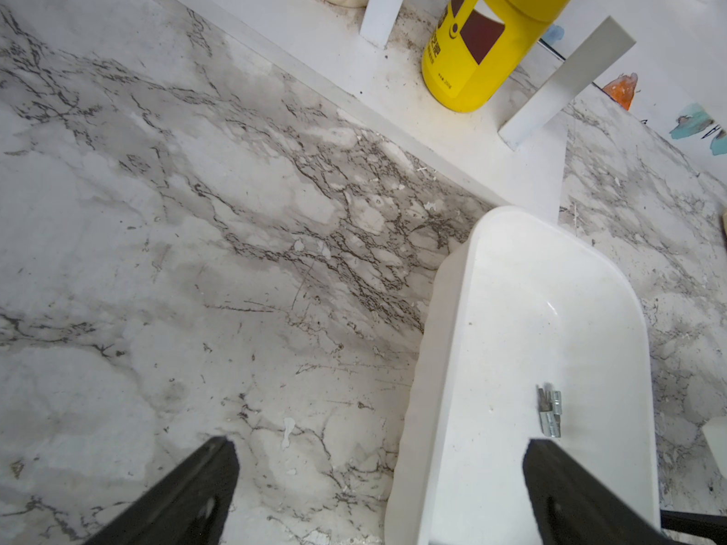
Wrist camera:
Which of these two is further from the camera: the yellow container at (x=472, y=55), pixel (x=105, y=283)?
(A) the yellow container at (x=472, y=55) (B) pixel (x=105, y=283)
A

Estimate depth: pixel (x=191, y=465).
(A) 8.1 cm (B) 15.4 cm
A

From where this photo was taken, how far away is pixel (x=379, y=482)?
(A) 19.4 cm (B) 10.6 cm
A

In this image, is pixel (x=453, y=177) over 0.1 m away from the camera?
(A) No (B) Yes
B

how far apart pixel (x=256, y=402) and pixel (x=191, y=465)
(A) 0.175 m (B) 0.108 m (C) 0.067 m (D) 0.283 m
B

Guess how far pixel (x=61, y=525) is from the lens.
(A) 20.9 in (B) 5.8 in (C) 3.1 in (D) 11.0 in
B

